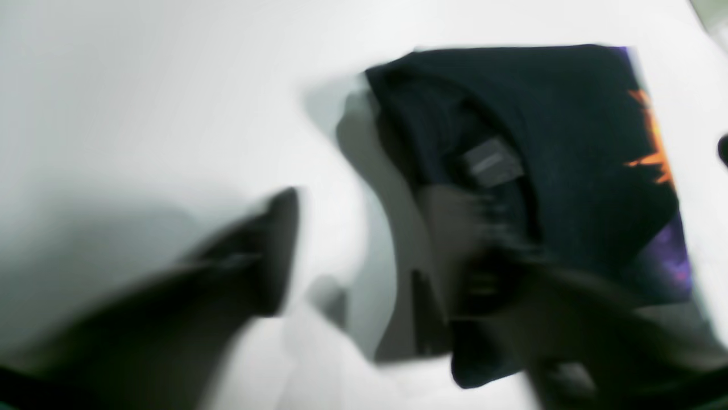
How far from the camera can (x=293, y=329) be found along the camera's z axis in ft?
0.508

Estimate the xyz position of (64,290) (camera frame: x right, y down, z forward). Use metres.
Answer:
(-0.137, 0.037, 0.136)

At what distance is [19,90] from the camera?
0.515ft

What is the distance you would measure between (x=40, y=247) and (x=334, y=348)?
0.144 m

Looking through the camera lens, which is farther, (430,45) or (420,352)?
(430,45)

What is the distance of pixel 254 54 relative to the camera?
0.643ft

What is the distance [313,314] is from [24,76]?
0.199 m

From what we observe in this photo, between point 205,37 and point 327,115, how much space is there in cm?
9.1

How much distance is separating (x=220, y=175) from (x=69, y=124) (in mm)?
79

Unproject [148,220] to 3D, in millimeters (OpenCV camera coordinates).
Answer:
(-111, 6, 153)

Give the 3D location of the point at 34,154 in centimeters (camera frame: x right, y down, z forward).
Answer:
(-16.6, -2.7, 14.9)

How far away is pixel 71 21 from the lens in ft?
0.573

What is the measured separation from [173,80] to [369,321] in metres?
0.177

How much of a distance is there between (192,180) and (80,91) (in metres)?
0.078

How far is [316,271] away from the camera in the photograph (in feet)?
0.543

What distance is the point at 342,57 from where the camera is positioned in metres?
0.208

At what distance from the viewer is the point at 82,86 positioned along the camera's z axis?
0.540 feet

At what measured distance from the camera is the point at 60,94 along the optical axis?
0.527 ft

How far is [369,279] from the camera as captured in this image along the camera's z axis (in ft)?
0.560

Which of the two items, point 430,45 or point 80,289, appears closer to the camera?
point 80,289

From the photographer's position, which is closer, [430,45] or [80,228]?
[80,228]
